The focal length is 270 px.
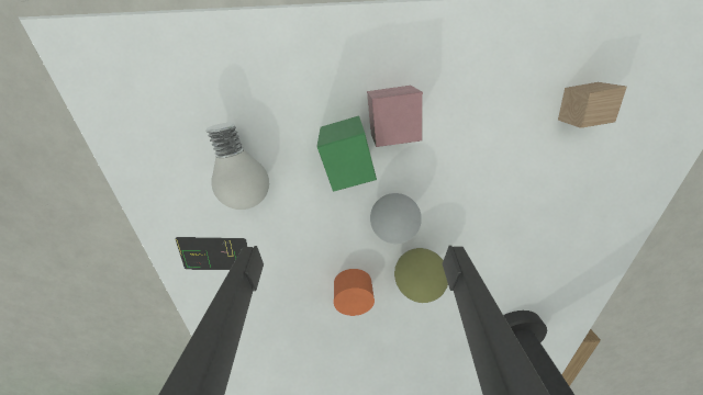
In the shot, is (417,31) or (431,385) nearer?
(417,31)

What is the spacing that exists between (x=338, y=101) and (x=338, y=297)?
242 millimetres

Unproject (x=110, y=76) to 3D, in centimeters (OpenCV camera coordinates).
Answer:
(-21.8, -11.0, 24.6)

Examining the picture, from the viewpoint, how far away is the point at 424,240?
36.0cm

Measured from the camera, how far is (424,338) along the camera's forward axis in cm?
46.6

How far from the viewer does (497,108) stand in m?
0.28

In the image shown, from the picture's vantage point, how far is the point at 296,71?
0.827ft

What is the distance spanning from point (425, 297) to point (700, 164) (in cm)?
150.7

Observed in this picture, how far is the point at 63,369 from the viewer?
59.48 inches

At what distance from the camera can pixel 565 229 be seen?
1.190 ft

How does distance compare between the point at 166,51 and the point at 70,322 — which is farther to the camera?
the point at 70,322

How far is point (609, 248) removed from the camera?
38.4cm

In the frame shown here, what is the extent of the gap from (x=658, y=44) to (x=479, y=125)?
17.2 cm

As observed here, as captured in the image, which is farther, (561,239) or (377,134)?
(561,239)

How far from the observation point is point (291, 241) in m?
0.35

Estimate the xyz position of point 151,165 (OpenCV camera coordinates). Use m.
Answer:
(-0.213, -0.034, 0.289)

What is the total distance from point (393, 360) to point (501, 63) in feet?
1.61
